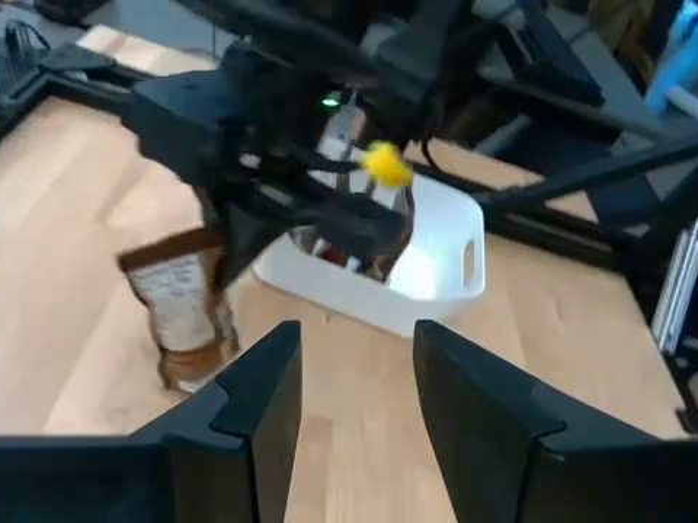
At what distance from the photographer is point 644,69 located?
4.926 ft

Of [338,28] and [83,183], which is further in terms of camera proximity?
[83,183]

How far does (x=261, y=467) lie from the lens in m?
0.063

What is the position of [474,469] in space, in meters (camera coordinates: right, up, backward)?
(0.020, -0.033, -0.076)

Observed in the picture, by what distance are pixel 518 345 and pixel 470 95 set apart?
0.496 meters

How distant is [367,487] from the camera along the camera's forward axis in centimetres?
32.7

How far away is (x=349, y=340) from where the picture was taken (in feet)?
1.336

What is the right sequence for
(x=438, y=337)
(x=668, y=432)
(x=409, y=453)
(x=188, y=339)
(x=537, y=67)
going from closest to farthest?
(x=438, y=337), (x=188, y=339), (x=409, y=453), (x=668, y=432), (x=537, y=67)

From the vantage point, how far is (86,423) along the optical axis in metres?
0.287

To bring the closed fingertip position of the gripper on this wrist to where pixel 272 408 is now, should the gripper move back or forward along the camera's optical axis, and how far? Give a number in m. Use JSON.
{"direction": "back", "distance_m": 0.041}

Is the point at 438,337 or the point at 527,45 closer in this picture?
the point at 438,337

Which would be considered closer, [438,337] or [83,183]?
[438,337]

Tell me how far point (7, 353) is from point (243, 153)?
227mm

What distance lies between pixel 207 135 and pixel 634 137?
85.3cm

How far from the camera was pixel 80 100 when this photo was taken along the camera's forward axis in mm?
484

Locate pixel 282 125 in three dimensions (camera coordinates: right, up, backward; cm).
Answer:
(-3.2, 6.6, -22.7)

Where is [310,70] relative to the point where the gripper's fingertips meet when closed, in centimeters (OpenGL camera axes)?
(-2.0, 11.0, -11.2)

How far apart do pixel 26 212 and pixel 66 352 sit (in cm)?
14.2

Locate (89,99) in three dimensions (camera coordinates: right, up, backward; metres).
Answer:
(-0.279, 0.174, -0.484)

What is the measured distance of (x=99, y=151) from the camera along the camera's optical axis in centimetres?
45.0

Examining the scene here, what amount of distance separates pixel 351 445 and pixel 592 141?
754mm

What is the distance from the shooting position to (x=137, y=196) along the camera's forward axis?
1.408 ft

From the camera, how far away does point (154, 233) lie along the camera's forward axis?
408 millimetres

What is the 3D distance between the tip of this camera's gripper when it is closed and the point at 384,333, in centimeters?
32.1

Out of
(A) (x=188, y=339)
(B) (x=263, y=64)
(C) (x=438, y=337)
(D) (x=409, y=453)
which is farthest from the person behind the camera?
(D) (x=409, y=453)

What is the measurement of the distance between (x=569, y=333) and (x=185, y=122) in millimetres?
460

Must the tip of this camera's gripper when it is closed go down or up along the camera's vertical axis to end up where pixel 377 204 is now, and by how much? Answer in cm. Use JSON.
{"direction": "up", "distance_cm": 4.9}
